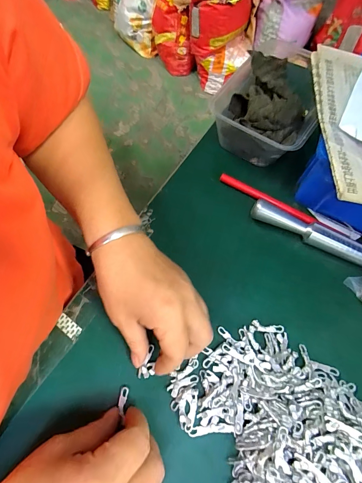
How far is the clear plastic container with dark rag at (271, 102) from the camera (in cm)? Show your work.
Edge pixels: (259, 51), (259, 166)
Actual span ≈ 14.2 cm
Span in pixels = 166 − 51 = 115 px
Focal length ≈ 280 px
Depth = focal length × actual span / span in pixels = 280 × 14.2 / 115 = 34.6 cm
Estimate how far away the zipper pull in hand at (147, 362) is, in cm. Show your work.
Edge pixels: (149, 346), (148, 377)
Actual span ≈ 2.8 cm
Span in pixels = √((149 − 148)² + (377 − 346)²) = 31 px
Depth = focal length × actual span / span in pixels = 280 × 2.8 / 31 = 25.3 cm
